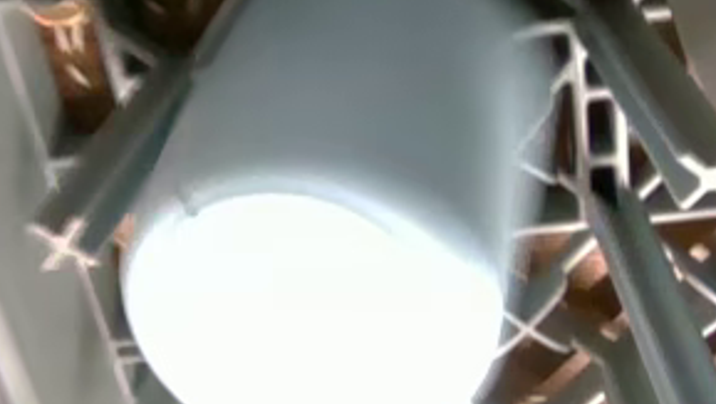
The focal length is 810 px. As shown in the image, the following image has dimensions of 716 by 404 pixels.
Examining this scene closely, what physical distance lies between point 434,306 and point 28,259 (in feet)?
0.440

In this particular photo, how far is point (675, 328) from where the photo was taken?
166mm

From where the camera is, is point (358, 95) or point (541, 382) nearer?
point (358, 95)

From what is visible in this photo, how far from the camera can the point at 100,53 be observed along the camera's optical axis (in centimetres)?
21.4

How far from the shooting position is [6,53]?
0.663ft

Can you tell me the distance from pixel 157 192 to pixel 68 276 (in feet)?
0.395

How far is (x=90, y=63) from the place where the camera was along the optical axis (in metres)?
0.215

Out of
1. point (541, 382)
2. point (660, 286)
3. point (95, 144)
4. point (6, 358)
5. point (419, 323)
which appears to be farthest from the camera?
point (541, 382)

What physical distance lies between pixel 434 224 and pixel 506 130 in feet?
0.135

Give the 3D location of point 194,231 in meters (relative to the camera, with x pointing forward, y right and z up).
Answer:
(0.114, -0.023, -0.004)

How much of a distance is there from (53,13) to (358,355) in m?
0.136

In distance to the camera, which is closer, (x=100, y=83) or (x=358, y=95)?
(x=358, y=95)

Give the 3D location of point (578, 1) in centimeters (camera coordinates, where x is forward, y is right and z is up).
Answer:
(18.7, 5.2, 4.7)

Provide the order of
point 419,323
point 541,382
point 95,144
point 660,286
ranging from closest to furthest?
1. point 419,323
2. point 95,144
3. point 660,286
4. point 541,382

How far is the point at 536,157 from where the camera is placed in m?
0.205

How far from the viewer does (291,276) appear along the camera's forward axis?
0.380 feet

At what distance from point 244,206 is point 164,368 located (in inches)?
1.29

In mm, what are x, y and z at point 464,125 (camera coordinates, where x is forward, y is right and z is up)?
(130, 17, 13)

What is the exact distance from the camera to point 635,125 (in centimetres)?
14.7

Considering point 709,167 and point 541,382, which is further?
point 541,382

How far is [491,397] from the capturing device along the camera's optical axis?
0.257 meters

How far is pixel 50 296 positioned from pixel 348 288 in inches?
5.21

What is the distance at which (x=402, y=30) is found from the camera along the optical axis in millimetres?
139
